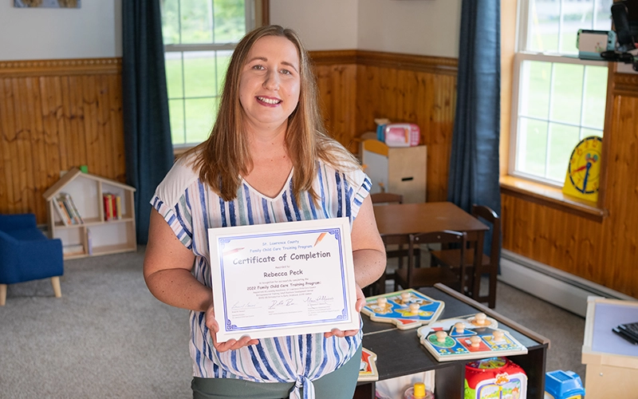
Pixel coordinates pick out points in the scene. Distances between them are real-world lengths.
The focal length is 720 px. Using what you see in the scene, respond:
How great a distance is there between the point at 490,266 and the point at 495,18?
1.73 m

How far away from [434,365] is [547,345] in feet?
1.39

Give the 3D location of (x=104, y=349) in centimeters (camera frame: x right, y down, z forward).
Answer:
(-124, 86, 416)

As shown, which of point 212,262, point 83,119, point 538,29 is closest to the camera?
point 212,262

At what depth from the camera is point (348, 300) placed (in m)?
1.67

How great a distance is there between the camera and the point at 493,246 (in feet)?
14.6

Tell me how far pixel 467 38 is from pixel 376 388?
309 centimetres

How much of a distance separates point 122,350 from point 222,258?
278 centimetres

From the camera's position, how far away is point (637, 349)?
298cm

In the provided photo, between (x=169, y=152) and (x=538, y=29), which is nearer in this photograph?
(x=538, y=29)

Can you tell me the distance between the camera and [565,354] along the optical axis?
13.0ft

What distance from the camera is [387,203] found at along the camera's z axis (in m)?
5.18

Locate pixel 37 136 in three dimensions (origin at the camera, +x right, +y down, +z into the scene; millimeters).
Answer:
(-2274, -513, 5824)

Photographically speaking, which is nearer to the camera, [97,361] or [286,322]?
[286,322]

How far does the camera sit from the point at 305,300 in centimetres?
166

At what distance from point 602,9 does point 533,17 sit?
0.65 meters

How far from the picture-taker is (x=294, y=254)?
1.66 meters

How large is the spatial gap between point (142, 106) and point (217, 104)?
430cm

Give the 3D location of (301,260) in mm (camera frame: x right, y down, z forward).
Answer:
(-42, 141, 1667)

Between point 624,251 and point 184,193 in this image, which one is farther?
point 624,251

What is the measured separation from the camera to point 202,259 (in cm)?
171

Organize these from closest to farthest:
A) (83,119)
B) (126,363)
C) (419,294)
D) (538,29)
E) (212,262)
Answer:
(212,262), (419,294), (126,363), (538,29), (83,119)

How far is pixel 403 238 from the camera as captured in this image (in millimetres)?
4180
